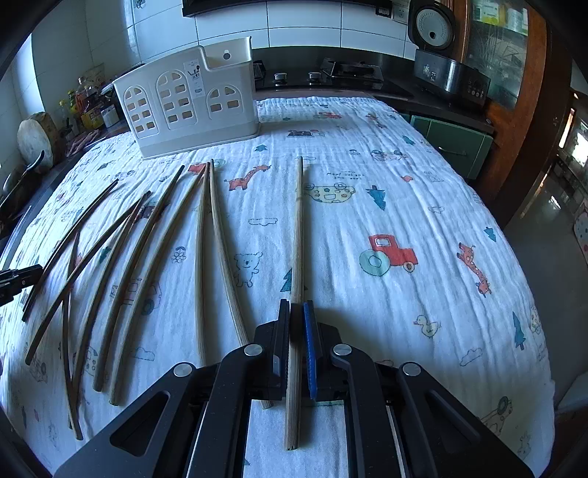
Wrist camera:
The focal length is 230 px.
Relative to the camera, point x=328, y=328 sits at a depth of 10 centimeters.
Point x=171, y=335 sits 12 centimeters from the camera.
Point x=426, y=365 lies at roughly 10 centimeters from the camera.
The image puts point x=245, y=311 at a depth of 13 centimeters.
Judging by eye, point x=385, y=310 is 13 centimeters from the camera.
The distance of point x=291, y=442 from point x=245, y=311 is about 8 centimeters.
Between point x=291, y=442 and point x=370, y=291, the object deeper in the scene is point x=370, y=291.
